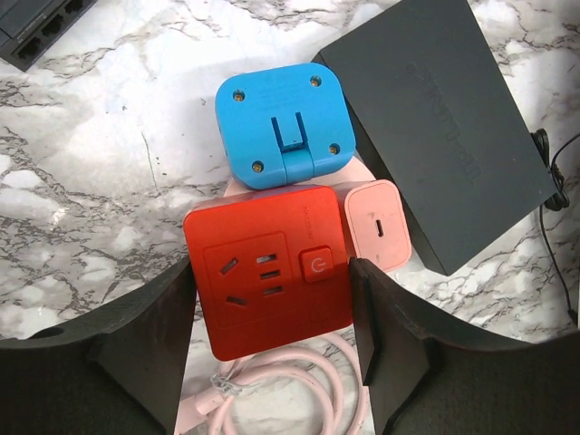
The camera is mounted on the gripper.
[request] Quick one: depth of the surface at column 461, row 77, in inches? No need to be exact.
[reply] 8in
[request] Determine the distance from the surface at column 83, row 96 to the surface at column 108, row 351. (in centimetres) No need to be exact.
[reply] 17cm
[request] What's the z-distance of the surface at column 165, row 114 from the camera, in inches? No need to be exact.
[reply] 8in
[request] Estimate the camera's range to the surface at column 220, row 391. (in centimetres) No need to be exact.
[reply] 22cm
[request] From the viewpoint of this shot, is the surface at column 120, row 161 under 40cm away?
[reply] yes
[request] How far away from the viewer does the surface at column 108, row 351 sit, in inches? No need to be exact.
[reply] 3in
